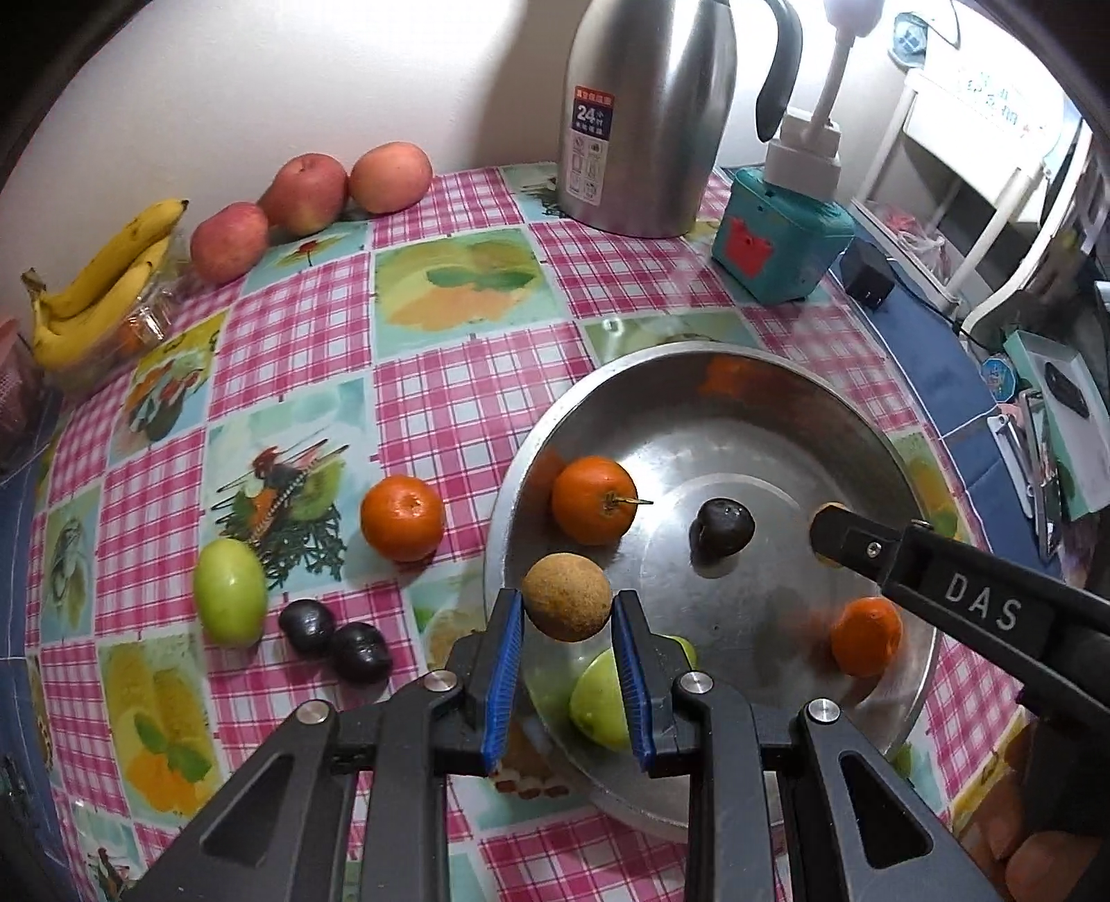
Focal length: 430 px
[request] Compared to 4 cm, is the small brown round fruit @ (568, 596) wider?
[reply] no
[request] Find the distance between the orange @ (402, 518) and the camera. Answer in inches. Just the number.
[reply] 6.2
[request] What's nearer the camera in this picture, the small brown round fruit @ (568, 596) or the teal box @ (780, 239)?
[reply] small brown round fruit
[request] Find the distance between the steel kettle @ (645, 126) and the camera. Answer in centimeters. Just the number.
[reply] 20.6
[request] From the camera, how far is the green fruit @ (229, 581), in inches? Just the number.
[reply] 5.4
